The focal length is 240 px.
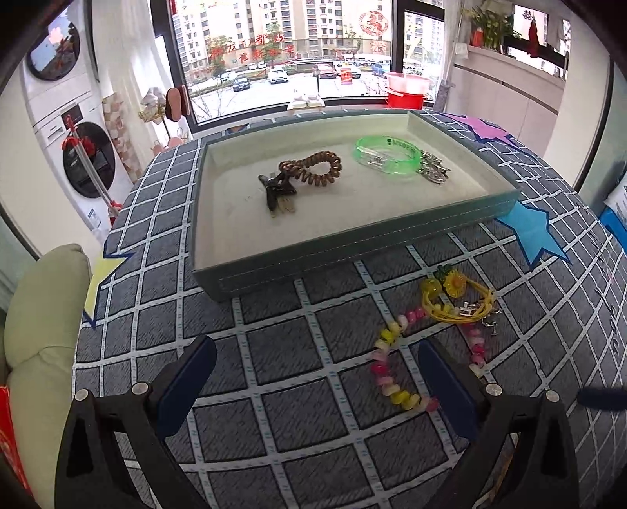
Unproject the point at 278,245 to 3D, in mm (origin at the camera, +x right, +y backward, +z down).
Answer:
(-27, -173, -16)

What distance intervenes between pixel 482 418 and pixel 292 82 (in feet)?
6.902

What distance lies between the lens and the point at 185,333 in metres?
0.137

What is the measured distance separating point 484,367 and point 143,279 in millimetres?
258

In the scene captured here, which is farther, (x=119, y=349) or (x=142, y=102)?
(x=142, y=102)

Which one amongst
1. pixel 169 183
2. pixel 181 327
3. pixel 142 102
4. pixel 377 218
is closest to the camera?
pixel 181 327

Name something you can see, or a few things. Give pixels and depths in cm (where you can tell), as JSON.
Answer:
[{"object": "green bangle", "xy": [386, 155]}, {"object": "teal tray", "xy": [353, 239], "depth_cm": 14.1}, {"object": "yellow sunflower cord bracelet", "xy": [457, 300]}, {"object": "pink-yellow bead bracelet", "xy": [396, 372]}, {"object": "green cushion", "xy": [43, 333]}, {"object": "brown coil hair tie", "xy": [314, 166]}]

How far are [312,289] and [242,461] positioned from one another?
11.2cm

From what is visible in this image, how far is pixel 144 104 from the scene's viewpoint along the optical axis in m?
1.013

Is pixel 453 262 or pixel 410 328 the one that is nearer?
pixel 410 328

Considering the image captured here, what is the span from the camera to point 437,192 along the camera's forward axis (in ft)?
0.675

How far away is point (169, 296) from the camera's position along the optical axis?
155 millimetres

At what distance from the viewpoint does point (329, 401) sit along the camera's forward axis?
0.111m

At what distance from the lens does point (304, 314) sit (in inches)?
5.62

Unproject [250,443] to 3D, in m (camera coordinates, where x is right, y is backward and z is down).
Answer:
(-0.034, -0.098, 0.090)

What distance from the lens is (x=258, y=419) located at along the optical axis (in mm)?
106

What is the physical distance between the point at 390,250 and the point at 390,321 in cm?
5.4

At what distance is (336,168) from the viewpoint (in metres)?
0.204
